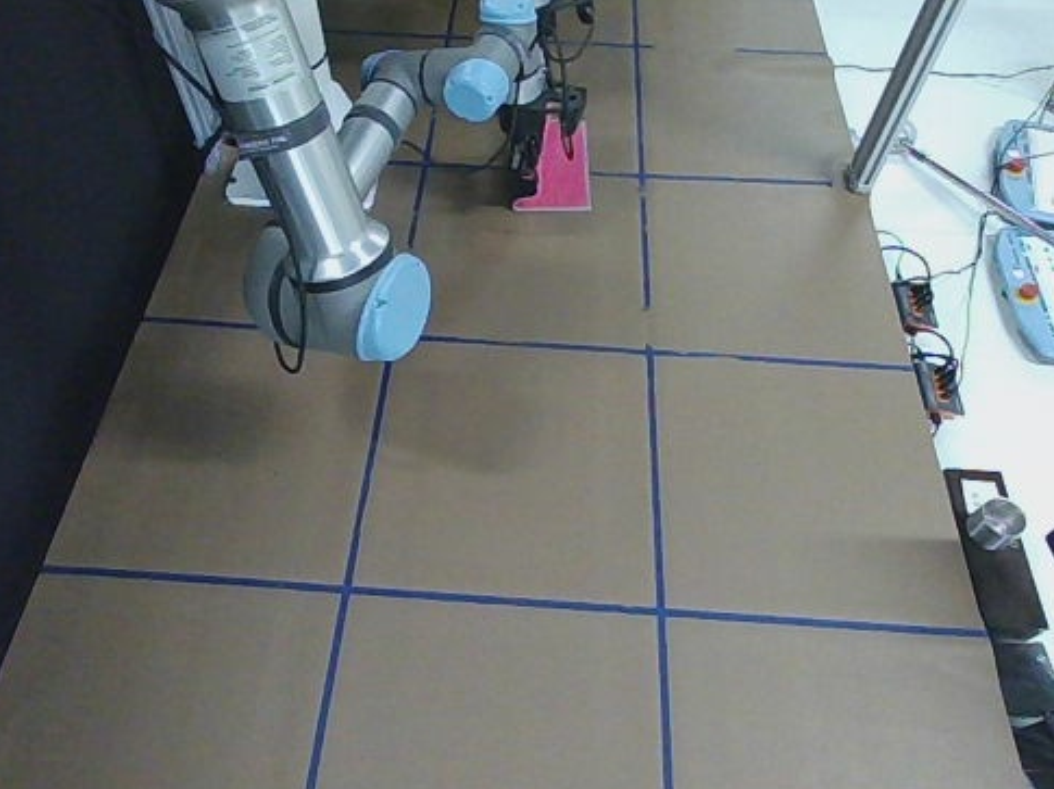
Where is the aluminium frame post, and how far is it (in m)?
(933, 40), 1.176 m
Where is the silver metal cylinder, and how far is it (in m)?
(994, 524), 1.089 m
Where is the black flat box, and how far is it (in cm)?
(1007, 590), 106.2 cm
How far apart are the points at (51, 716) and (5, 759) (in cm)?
5.9
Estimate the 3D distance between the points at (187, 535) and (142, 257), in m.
0.625
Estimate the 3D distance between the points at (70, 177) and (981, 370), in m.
1.481
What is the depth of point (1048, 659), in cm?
104.7
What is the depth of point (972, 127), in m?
1.711
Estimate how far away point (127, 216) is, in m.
1.400
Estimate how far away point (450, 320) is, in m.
1.269
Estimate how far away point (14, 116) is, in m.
1.031
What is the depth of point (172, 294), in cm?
130.2
